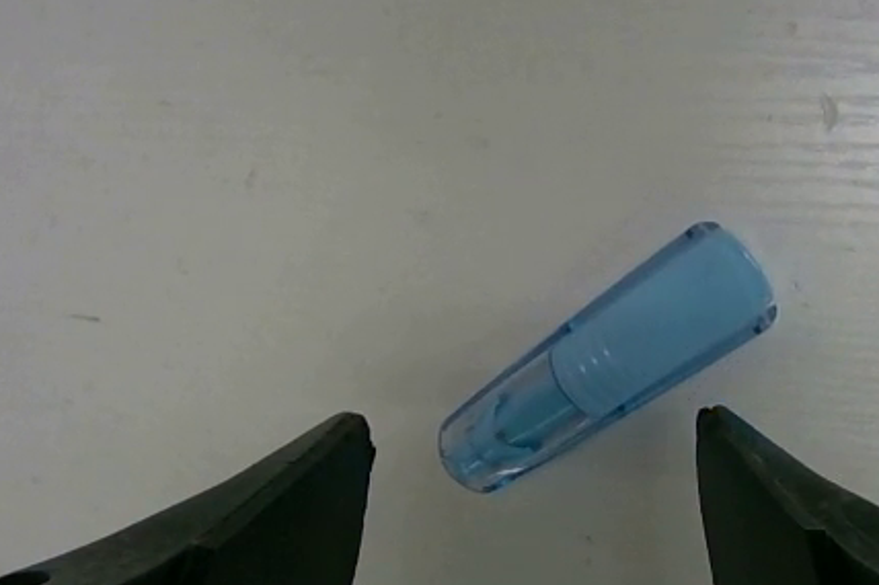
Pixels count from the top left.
How long would the blue marker be if I held it up to a ruler?
Answer: close to 0.084 metres
I need the width of the blue marker.
Answer: About 0.024 metres.
